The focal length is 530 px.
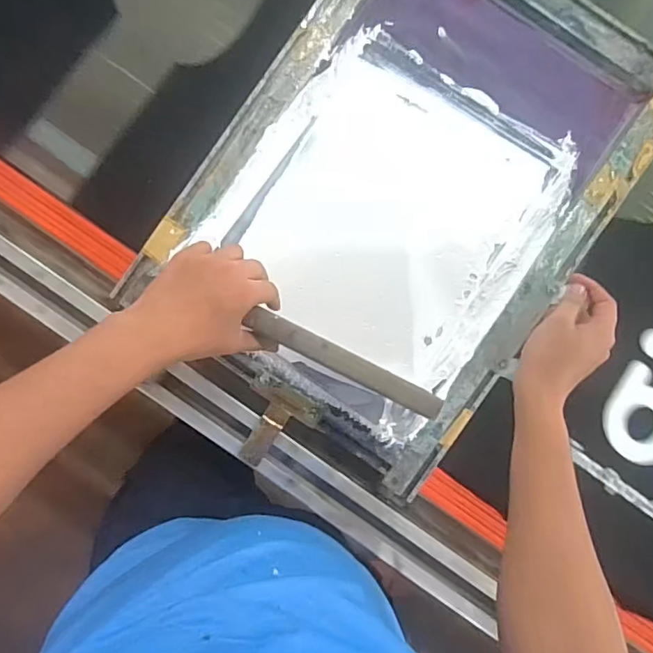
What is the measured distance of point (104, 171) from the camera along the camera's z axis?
0.586 metres

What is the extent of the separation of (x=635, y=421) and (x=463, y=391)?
0.244 m

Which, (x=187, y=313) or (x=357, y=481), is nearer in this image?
(x=187, y=313)

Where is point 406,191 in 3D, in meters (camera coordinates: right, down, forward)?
(0.091, -0.154, 0.595)

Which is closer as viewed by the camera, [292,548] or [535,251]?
[292,548]

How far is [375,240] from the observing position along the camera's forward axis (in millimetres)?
604

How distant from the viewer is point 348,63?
583mm

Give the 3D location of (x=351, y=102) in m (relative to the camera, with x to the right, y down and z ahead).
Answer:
(0.028, -0.252, 0.585)

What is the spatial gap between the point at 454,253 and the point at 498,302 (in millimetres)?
73

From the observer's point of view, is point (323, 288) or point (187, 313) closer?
point (187, 313)

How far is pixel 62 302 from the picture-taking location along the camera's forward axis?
57.4cm

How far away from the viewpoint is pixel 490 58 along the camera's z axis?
1.915ft

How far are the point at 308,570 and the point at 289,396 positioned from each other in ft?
0.677

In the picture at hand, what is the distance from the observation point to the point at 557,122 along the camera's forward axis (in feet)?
1.942

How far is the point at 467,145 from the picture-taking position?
0.588 m

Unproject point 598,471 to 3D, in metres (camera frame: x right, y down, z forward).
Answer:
(0.326, 0.173, 0.633)

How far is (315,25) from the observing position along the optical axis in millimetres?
565

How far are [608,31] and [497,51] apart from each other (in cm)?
11.6

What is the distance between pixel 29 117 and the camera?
627 millimetres

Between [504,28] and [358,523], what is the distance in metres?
0.566

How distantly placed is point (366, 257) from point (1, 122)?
0.478 m
